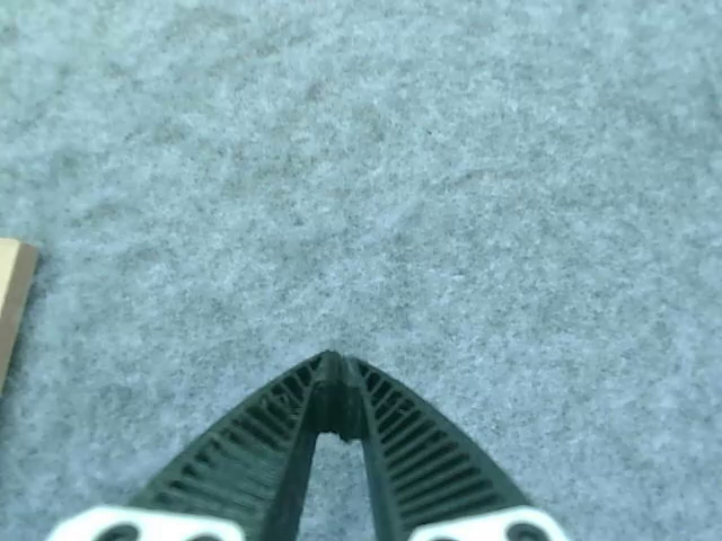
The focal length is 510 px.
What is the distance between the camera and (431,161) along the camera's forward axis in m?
0.156

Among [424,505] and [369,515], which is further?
[369,515]

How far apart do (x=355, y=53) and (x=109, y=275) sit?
0.102 metres

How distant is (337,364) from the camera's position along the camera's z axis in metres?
0.121

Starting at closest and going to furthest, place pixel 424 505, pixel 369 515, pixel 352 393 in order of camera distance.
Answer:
pixel 424 505 < pixel 352 393 < pixel 369 515

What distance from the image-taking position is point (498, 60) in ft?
0.536

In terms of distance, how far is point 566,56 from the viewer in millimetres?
163

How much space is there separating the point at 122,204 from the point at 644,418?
16.2 cm

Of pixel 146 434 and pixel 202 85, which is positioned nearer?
pixel 146 434

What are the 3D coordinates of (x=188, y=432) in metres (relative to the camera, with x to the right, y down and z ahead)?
(-0.050, 0.044, 0.138)

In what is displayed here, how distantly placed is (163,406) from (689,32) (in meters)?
0.200

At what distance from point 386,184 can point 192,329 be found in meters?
0.071

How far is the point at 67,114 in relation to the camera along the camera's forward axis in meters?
0.160

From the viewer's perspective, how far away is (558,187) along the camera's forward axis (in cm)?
15.4

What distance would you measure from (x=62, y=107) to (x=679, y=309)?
0.196 meters

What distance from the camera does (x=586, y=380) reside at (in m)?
0.142

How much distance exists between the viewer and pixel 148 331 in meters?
0.144

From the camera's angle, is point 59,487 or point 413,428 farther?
point 59,487

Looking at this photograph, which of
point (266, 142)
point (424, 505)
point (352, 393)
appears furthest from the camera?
point (266, 142)

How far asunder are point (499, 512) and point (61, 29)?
0.622 ft

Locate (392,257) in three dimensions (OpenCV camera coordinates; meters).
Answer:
(0.005, -0.004, 0.150)

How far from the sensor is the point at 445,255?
15.0cm

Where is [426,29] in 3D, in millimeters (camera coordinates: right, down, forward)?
(17, -78, 166)
